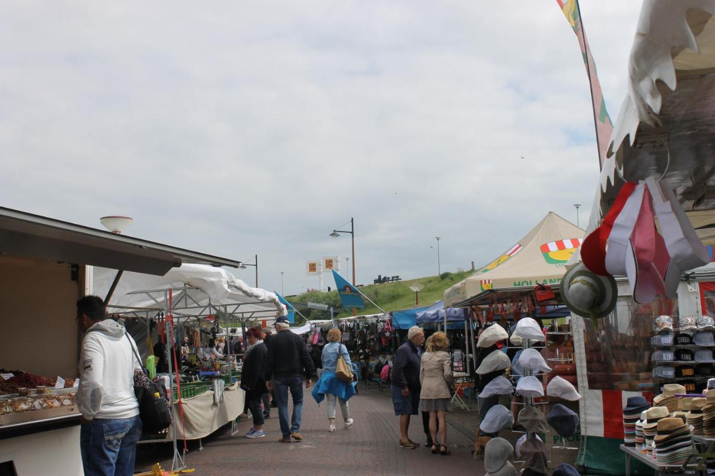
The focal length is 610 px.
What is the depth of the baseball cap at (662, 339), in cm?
759.4
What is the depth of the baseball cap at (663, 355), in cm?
753.5
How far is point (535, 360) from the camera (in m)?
6.84
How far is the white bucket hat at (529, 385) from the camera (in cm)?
652.0
